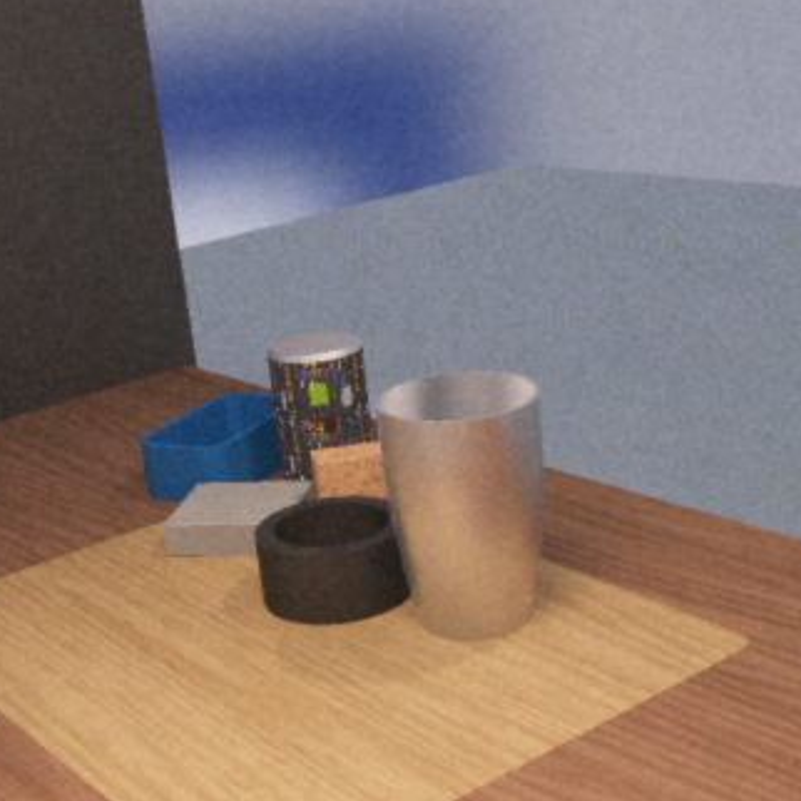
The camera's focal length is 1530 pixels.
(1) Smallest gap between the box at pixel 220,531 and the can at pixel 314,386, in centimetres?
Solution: roughly 3.9 centimetres
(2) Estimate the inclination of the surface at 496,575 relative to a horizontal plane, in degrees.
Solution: roughly 82 degrees
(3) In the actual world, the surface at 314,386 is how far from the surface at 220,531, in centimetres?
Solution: roughly 14.6 centimetres
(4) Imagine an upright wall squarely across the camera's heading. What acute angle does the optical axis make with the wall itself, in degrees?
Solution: roughly 73 degrees
